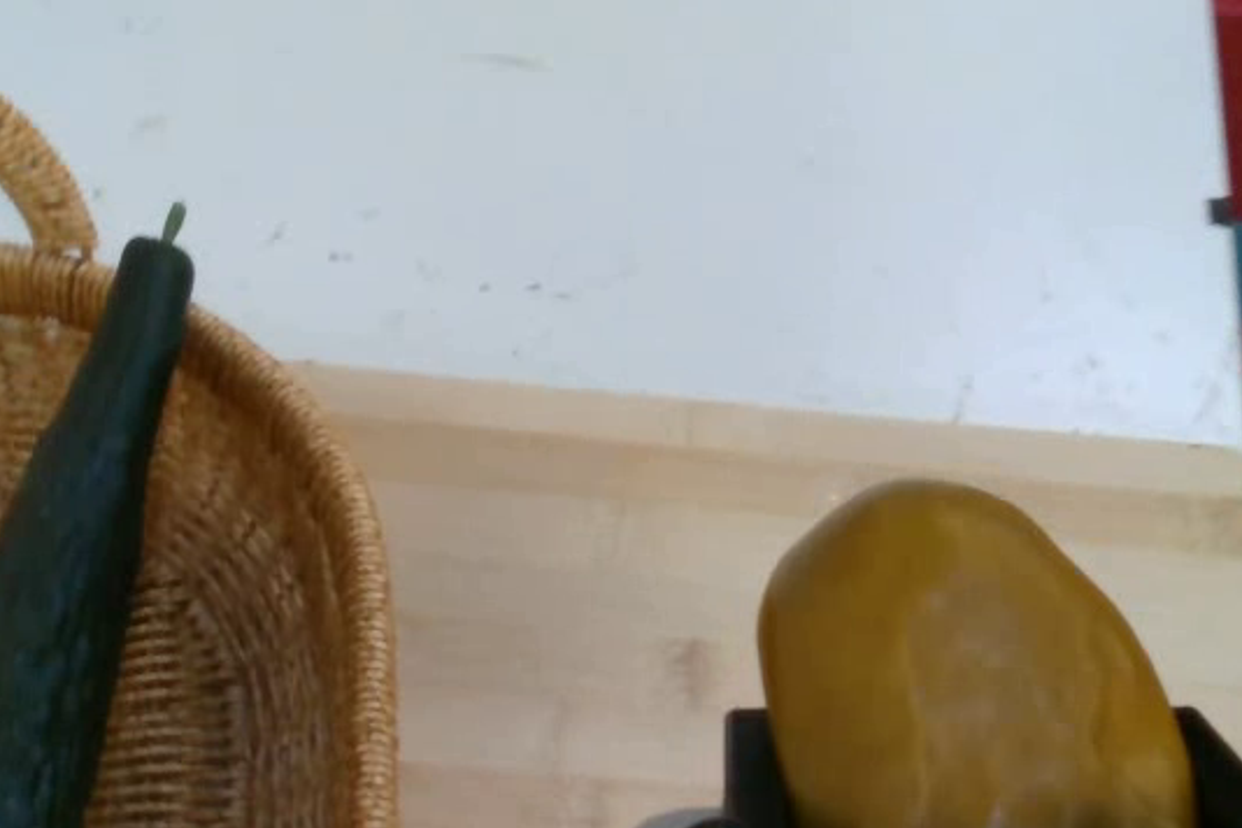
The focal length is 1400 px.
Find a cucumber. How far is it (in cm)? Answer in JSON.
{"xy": [66, 605], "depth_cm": 34.2}
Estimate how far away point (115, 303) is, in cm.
36.8
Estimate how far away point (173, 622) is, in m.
0.42
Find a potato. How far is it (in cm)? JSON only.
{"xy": [982, 750], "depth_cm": 14.9}
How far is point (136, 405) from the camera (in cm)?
36.0
